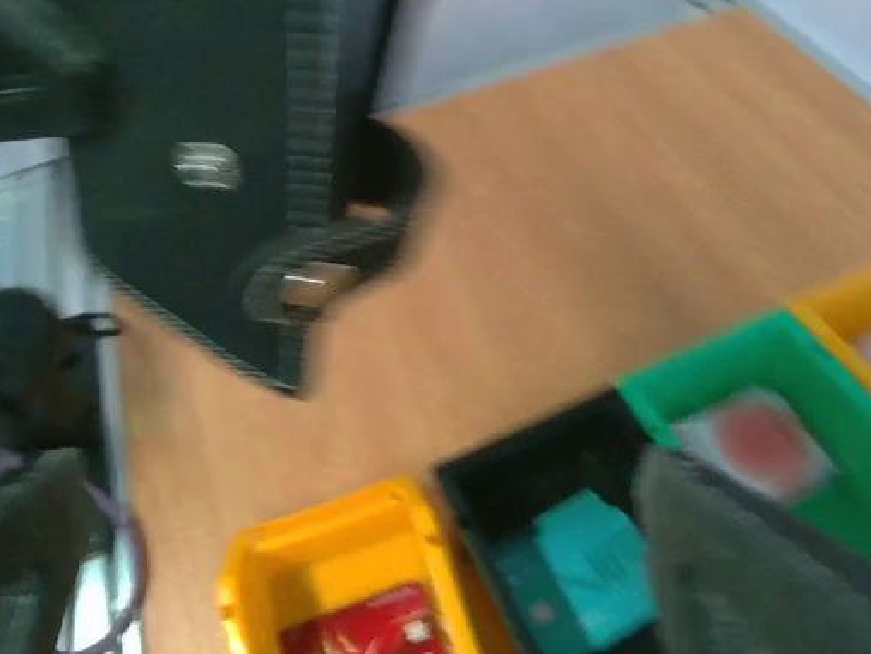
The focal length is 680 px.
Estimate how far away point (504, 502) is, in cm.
43.1
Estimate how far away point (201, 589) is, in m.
0.431
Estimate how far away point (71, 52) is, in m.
0.126
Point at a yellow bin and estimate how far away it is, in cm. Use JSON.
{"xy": [304, 565], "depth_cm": 42.3}
